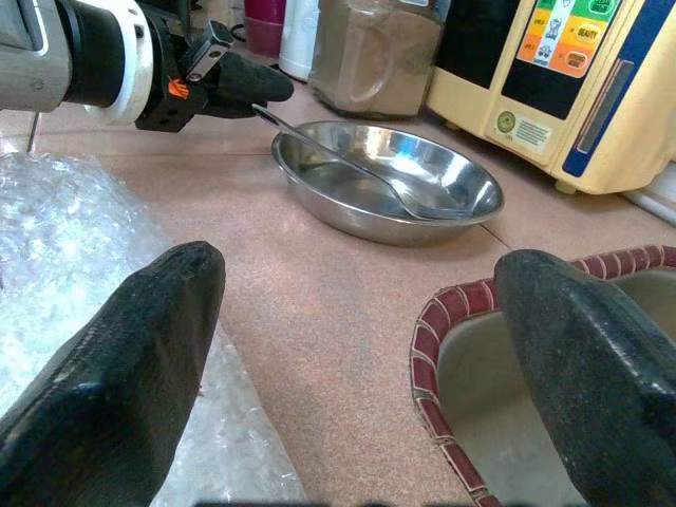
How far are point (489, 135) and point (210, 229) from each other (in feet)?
0.951

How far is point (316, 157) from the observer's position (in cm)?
31.9

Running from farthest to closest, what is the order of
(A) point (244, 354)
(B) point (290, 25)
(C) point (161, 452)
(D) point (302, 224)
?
(B) point (290, 25) → (D) point (302, 224) → (A) point (244, 354) → (C) point (161, 452)

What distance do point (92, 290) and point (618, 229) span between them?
0.376 metres

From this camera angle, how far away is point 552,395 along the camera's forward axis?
7.7cm

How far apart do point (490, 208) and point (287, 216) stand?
0.441ft

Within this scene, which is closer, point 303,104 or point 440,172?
point 440,172

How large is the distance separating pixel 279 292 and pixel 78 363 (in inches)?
6.05

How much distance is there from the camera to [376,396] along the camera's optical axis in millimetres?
168

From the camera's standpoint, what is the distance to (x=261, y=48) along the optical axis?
0.622 m

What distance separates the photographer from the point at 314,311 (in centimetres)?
20.3

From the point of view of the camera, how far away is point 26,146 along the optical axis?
29.7cm

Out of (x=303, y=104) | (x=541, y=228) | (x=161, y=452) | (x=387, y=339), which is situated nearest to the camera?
(x=161, y=452)

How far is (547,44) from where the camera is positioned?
345 mm

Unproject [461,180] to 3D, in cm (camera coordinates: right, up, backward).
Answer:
(9.4, 5.2, -32.0)

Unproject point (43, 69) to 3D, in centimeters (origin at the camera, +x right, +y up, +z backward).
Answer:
(-12.8, 7.8, -18.2)

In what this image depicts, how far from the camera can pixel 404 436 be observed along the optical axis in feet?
0.508

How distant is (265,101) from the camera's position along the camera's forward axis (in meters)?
0.286

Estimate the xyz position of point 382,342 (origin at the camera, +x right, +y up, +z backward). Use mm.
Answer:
(21, -43, -194)

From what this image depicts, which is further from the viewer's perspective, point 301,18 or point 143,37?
point 301,18

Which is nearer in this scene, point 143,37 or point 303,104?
point 143,37

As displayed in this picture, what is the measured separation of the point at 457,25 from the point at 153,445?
1.531 ft
